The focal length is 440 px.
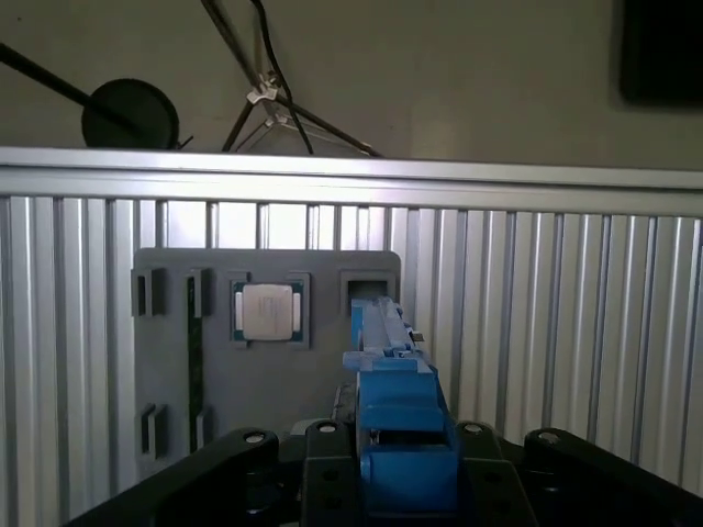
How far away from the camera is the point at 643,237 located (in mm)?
363

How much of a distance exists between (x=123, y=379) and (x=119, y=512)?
0.301 meters

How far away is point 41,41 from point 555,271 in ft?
4.628

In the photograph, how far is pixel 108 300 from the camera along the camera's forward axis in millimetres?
341

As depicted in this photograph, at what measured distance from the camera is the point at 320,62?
1.163 m

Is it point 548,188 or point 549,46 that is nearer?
point 548,188

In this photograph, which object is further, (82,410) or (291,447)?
(82,410)

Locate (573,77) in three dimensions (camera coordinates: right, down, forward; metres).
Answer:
(0.616, -0.532, 1.190)

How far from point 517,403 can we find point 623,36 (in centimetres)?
128.5

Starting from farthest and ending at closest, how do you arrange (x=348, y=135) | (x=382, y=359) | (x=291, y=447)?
(x=348, y=135) → (x=382, y=359) → (x=291, y=447)

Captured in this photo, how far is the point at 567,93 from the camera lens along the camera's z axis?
1.189 metres

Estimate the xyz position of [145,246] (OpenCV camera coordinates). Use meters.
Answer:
(-0.162, -0.018, 0.341)

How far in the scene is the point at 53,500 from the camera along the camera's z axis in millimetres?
343

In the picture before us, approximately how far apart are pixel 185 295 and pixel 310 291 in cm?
9.4

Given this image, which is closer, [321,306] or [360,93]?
[321,306]

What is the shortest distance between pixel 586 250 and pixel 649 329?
8.8 cm

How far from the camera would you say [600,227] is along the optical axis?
1.187ft

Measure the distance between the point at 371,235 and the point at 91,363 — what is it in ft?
0.802

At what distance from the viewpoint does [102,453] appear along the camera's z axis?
13.51 inches

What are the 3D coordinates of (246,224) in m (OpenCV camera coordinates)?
(-0.083, -0.036, 0.345)

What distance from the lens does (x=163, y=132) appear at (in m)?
1.114

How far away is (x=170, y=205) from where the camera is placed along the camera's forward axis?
34.2 cm

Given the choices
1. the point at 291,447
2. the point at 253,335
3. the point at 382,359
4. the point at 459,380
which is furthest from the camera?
the point at 459,380
